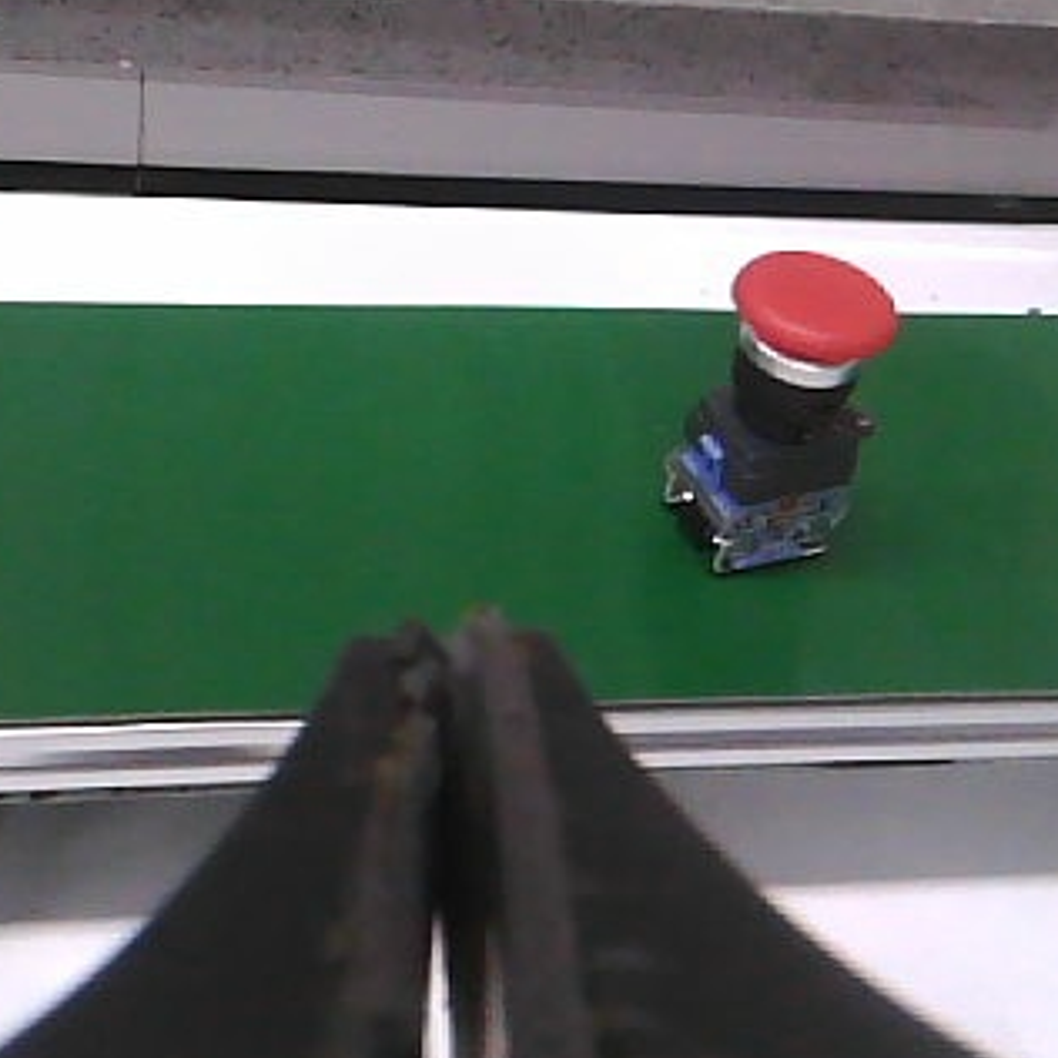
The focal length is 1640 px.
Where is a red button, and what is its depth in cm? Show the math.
Pixel: (815, 306)
Edge pixels: (738, 308), (892, 308)
Span in the image = 892 - 738 = 154 px
Physical span ~ 3.5 cm
Depth = focal length * physical span / span in the image = 1640 * 3.5 / 154 = 37.3 cm
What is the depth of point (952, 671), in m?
0.39
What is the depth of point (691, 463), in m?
0.40
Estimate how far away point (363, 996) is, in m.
0.07
